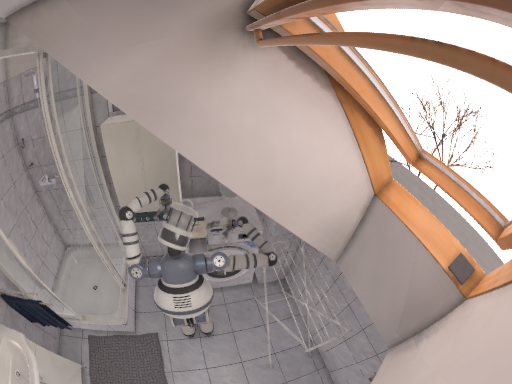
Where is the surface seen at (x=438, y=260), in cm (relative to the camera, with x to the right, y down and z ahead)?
(52.5, 19.7, 41.0)

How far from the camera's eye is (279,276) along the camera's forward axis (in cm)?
204.3

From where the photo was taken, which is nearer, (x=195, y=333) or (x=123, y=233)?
(x=123, y=233)

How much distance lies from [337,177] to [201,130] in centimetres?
38.7

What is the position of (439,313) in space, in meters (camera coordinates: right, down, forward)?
(0.552, 0.365, 0.371)

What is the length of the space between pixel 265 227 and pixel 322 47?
1523 mm

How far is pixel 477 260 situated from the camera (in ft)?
7.67

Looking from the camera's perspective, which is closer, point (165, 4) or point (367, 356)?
point (165, 4)

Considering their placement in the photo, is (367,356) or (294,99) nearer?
(294,99)

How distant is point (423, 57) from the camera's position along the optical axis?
0.06 m

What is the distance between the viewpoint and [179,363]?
1.23m

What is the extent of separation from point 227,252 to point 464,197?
4.856 ft

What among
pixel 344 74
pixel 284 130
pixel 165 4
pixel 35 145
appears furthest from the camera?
pixel 35 145

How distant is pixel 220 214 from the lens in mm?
1595

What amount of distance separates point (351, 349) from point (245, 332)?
93.7 cm

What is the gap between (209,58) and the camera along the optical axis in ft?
0.96

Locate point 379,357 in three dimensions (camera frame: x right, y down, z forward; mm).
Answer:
(742, 994, 806)

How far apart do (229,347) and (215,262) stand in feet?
3.52

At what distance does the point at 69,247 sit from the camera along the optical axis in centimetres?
164.5

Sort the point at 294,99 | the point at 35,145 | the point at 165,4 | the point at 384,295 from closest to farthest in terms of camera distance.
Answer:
the point at 165,4, the point at 294,99, the point at 384,295, the point at 35,145

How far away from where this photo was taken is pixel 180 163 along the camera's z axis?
157.1cm

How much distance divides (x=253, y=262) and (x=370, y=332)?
86.3 centimetres

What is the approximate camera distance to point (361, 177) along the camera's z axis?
0.59 m
